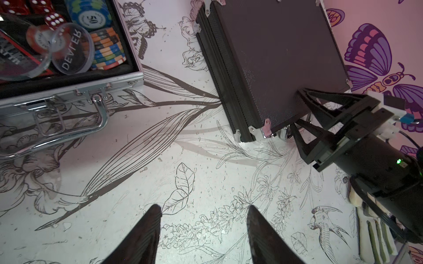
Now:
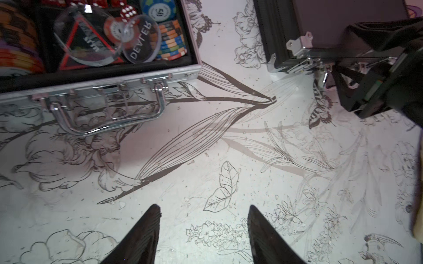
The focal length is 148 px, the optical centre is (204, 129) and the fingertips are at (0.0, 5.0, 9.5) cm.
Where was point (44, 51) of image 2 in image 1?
out of view
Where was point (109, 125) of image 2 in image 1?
[43, 144]
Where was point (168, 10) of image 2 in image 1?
[101, 17]
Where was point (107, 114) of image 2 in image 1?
[39, 131]
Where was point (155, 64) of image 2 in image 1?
[88, 74]
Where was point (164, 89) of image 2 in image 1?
[106, 99]
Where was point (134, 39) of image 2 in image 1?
[65, 48]
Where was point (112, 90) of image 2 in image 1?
[40, 106]
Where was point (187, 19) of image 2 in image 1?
[123, 26]
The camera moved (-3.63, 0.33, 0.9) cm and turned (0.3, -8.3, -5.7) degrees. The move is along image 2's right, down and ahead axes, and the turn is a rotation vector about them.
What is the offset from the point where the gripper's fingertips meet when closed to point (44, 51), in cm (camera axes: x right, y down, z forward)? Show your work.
Same point in image 1: out of view, so can't triangulate
Depth ≈ 14.4 cm
Right of the camera ≈ -15.6 cm
Down from the camera ≈ -7.1 cm
Offset = (right, down, depth) - fingertips = (-15.6, -7.1, 14.4) - (0.0, 5.0, 9.5) = (-15.6, -12.1, 4.9) cm
If I closed now, would that point be between the fingertips? no
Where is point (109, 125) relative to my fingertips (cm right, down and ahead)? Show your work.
Same point in image 1: (43, 144)
Lens distortion: small
Corrected for the turn = (43, 144) rotated by (-0.3, 8.3, 5.7) degrees = (83, 130)
Parallax in x = 83 - 109 = -26 px
Pixels from centre = 83 - 204 = -121 px
Depth = (focal length * move right - pixels from centre * move ahead) / parallax = (148 * (-3.63) - (-121) * 0.9) / (-26) = (-537.24 - (-108.9)) / (-26) = -428.34 / (-26) = 16.5 cm
Right of the camera ≈ -10.5 cm
Down from the camera ≈ -0.3 cm
Offset = (right, down, depth) - fingertips = (-10.5, -0.3, 16.5) - (0.0, 5.0, 9.5) = (-10.5, -5.3, 7.0) cm
If I closed now, would that point be between the fingertips? no
